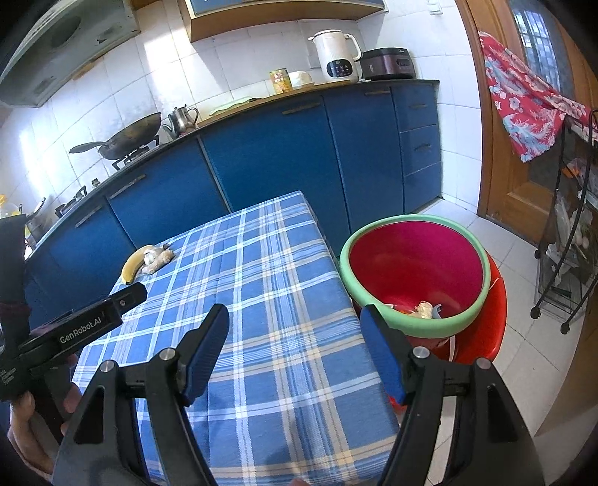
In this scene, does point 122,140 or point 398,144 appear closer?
point 122,140

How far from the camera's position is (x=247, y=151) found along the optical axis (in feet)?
2.322

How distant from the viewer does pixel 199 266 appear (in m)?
0.417

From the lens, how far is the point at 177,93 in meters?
0.857

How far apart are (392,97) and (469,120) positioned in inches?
18.94

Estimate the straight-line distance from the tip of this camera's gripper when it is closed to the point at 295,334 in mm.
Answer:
132

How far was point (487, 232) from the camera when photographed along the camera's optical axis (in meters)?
0.944

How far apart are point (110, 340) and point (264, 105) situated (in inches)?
30.64

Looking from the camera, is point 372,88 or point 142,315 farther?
point 372,88

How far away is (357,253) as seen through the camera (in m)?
0.383

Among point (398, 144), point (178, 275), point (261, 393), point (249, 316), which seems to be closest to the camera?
point (261, 393)

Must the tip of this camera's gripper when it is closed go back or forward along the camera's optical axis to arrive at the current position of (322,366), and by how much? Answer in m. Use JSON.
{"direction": "forward", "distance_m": 0.077}

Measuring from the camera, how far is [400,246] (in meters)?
0.426

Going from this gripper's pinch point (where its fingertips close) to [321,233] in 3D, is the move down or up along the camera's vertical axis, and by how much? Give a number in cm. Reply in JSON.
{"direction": "up", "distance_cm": 6.3}

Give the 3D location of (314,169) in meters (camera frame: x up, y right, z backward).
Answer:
(0.299, 0.067, -0.842)

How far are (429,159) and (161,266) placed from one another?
136.1cm

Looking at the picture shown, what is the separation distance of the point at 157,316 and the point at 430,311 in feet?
1.755

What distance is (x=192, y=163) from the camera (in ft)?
2.128

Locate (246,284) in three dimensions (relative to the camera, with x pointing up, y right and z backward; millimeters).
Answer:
(-55, -77, -338)

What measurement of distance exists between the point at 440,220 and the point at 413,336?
236 mm

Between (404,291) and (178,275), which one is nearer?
(178,275)

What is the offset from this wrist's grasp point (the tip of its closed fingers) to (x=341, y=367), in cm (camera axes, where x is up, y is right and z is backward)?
(-8.0, 4.2, -7.0)

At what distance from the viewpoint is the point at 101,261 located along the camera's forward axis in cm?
62.5

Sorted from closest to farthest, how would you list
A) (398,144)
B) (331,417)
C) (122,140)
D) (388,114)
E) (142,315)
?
(331,417)
(142,315)
(122,140)
(388,114)
(398,144)

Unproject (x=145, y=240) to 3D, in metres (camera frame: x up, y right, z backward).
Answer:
(0.025, -0.536, -0.685)

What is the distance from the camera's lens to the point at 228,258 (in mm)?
408

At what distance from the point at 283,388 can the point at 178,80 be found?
1.316 m
